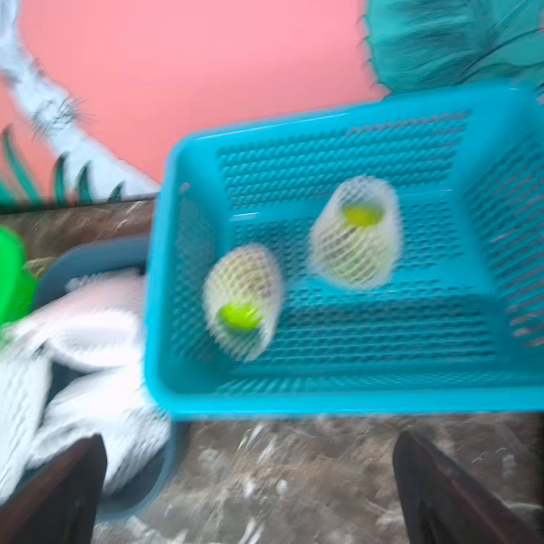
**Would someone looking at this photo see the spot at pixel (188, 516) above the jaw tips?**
no

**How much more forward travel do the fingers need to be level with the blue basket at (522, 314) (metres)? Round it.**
0.18m

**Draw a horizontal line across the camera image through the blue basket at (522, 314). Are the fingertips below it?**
yes

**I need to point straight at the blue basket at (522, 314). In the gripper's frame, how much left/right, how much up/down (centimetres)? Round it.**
right: 26cm, down: 7cm

